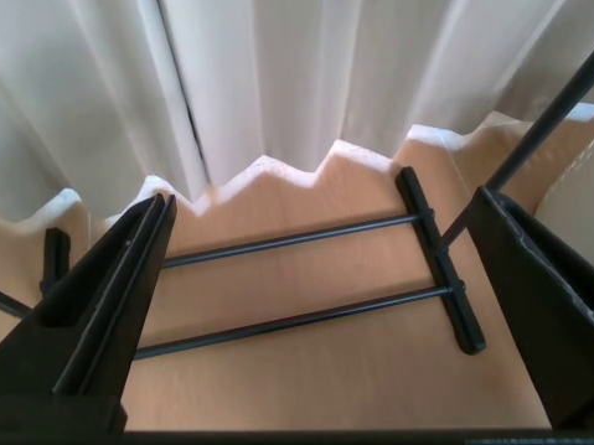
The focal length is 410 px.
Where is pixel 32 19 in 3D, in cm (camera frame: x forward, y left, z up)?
(49.6, 33.1, 25.5)

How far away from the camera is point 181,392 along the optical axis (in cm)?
70.1

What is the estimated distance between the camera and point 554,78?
866 mm

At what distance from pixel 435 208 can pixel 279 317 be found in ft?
1.38

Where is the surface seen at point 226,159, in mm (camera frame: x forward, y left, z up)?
(808, 142, 127)

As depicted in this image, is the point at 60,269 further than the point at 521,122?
No

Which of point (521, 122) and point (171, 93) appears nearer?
point (171, 93)

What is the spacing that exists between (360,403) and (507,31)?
705 mm

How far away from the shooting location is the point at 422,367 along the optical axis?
28.95 inches

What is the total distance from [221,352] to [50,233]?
1.427ft

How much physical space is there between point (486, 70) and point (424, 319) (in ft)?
1.65

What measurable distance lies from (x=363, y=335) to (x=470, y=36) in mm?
586

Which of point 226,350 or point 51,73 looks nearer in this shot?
point 51,73

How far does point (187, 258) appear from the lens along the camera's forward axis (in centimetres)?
81.1

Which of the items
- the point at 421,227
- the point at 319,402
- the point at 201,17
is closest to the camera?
the point at 201,17

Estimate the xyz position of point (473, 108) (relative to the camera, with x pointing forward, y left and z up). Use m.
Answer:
(0.889, -0.386, 0.251)

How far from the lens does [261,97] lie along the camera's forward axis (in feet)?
2.44

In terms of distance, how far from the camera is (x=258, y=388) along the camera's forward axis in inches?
27.93

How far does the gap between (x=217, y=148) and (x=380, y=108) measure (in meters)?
0.33

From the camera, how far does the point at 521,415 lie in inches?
27.59

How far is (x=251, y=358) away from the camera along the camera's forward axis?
0.73 m

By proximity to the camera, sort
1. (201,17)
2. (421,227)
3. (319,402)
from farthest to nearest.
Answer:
1. (421,227)
2. (319,402)
3. (201,17)

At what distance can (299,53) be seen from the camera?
2.060ft
